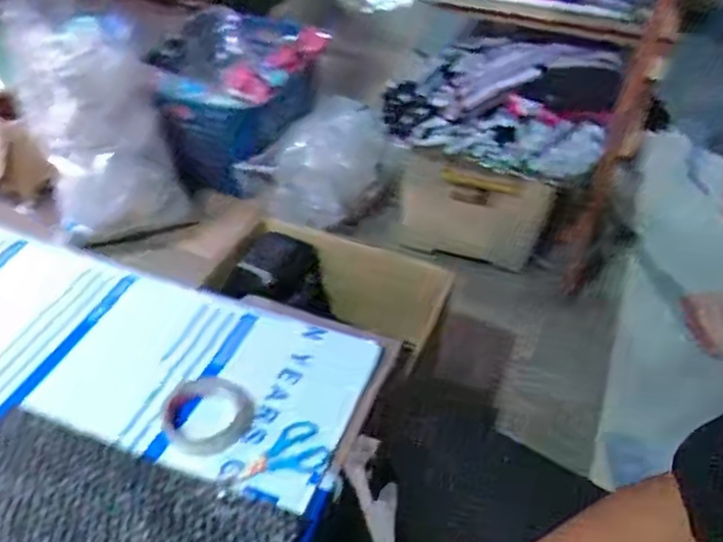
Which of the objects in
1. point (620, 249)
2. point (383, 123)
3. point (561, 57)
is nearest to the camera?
point (561, 57)

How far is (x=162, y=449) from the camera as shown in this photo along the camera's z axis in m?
0.688

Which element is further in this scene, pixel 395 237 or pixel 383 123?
pixel 395 237

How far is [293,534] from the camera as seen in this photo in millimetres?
623

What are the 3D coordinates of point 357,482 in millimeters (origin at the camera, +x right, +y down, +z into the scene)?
(-4, 226, 710)

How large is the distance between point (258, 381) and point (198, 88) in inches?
39.78

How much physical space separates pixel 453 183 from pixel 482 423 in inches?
20.96

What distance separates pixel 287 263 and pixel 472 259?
65.8 centimetres

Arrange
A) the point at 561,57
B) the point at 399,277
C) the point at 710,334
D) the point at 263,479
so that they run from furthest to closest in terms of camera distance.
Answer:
the point at 710,334
the point at 561,57
the point at 399,277
the point at 263,479

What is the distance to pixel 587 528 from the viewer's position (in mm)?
453

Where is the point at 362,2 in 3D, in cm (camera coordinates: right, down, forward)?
(0.2, -51.5, 127.4)

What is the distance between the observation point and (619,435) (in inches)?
53.91

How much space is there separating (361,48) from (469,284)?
141.5 cm

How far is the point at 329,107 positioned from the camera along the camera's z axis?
1586 mm

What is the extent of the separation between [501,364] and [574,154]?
0.457 metres

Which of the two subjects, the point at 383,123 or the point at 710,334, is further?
the point at 710,334

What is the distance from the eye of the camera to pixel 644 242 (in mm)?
1716

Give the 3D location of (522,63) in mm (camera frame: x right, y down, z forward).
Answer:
(319, -411, 1317)

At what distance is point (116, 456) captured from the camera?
0.685 meters

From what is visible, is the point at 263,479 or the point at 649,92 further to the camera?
the point at 649,92

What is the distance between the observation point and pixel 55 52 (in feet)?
4.266

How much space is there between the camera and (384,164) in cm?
146.5

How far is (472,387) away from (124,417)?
74.4 centimetres
